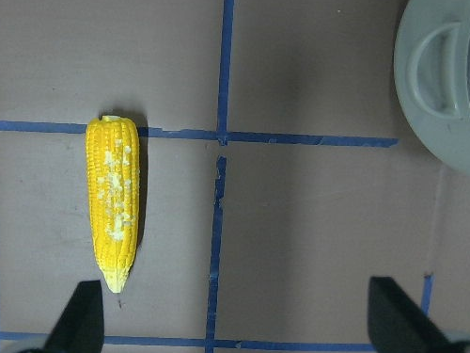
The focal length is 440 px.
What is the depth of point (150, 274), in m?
0.48
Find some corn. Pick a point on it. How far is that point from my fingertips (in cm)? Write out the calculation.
Where the fingertips would meet: pixel (231, 289), depth ≈ 16.0 cm
Corn: pixel (111, 140), depth ≈ 40.3 cm
Forward = object depth − fingertip depth = 40.3 − 16.0 = 24.3 cm
Right of the fingertips ≈ -9.2 cm
Down from the fingertips ≈ -5.0 cm
Straight-line distance = √(forward² + right² + down²) = √(24.3² + (-9.2)² + (-5.0)²) = 26.5 cm
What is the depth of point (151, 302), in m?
0.48
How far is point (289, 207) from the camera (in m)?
0.47
